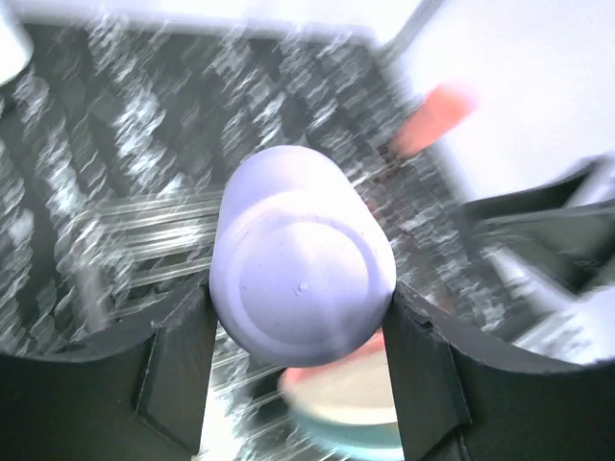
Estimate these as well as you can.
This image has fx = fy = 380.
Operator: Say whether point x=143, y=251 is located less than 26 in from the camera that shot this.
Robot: yes
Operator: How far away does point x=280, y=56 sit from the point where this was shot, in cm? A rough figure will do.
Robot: around 73 cm
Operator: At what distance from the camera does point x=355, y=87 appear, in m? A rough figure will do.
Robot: around 0.79 m
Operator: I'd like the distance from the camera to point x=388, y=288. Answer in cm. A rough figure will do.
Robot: around 12 cm
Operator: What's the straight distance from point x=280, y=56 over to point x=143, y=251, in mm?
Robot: around 479 mm
